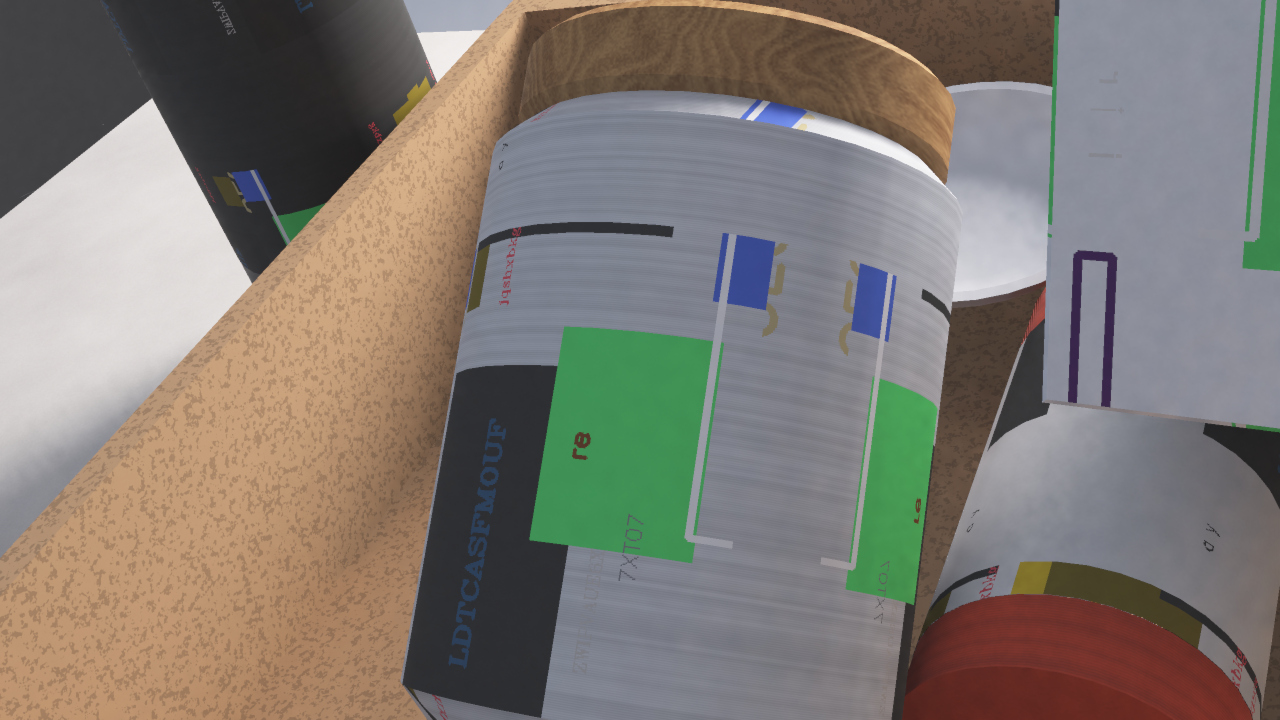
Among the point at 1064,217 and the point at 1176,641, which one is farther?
the point at 1176,641

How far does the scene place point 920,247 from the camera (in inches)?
9.26

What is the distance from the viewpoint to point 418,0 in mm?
2803

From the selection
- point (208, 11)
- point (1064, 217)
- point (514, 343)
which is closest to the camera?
point (1064, 217)

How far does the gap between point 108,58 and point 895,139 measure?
160.2cm

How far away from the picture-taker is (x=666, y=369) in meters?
0.218

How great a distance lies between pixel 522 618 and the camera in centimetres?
21.7

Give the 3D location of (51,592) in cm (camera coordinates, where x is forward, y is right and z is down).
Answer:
(31.0, -11.9, 4.7)

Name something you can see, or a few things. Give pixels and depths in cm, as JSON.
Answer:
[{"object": "jar", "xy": [694, 379], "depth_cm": 21.8}]

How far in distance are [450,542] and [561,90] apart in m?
0.073

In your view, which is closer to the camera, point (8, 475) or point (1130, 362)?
point (1130, 362)

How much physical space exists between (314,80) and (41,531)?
15.0 centimetres

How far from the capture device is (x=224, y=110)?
41.0 cm

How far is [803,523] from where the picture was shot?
0.218 metres

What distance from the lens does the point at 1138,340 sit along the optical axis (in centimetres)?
20.5

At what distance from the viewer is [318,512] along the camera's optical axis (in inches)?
14.99

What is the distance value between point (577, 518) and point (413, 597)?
168mm

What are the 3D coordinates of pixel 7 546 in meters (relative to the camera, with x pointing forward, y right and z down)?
(0.450, -0.185, 0.055)
